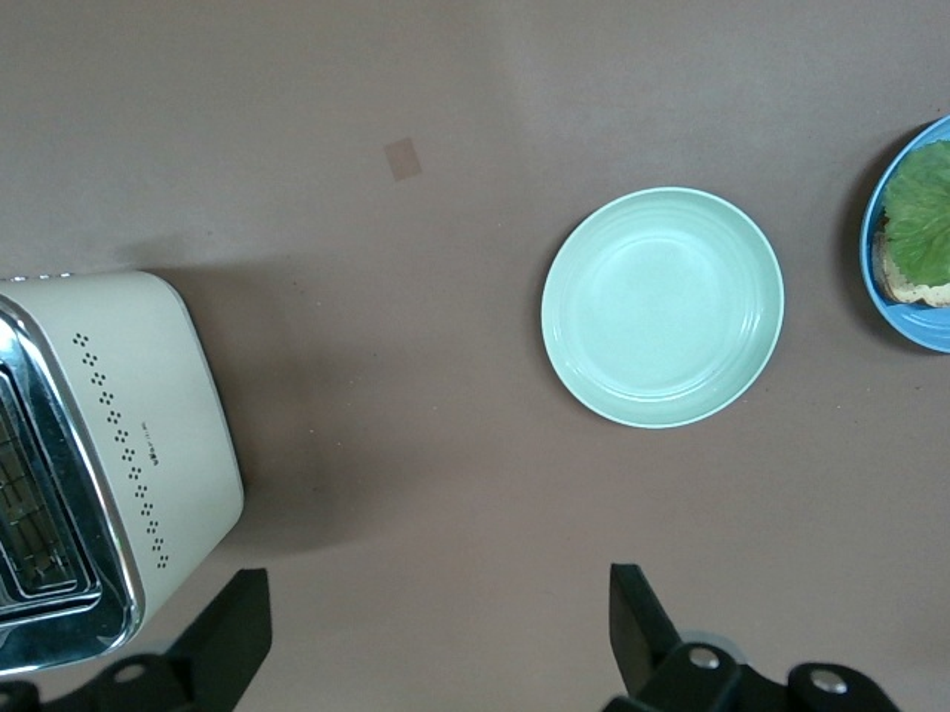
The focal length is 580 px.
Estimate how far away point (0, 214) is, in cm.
48.6
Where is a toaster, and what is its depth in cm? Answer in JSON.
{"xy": [106, 460], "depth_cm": 35.5}
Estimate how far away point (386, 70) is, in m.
0.456
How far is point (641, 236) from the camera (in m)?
0.475
